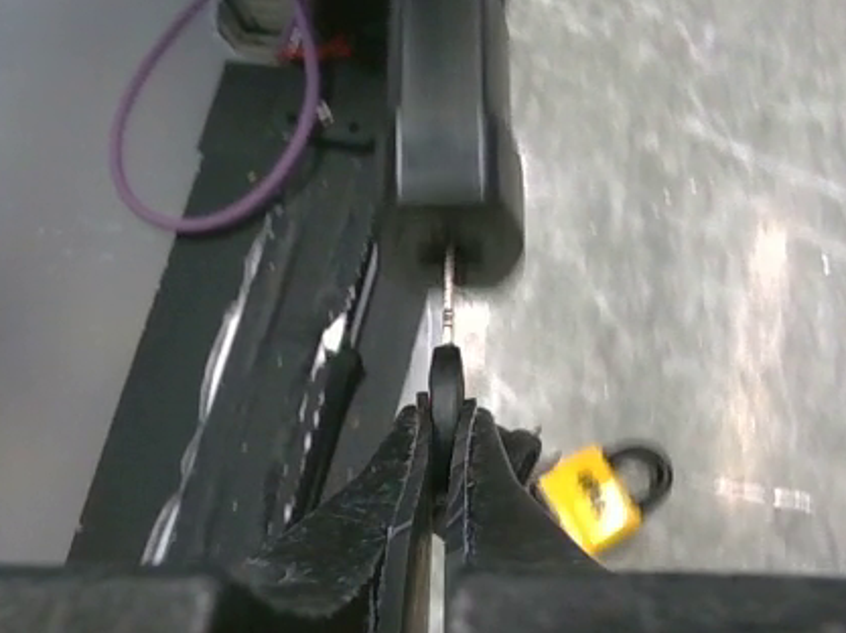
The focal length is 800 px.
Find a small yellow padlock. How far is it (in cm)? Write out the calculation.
Location: (589, 500)
Edges: (584, 448), (638, 527)
Apparent size = sqrt((638 - 584)^2 + (527 - 448)^2) = 96 px
Real size: about 4.4 cm
Distance = focal length * real size / apparent size = 800 * 4.4 / 96 = 36.7 cm
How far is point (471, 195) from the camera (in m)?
0.137
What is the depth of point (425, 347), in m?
0.435
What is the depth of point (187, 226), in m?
0.468
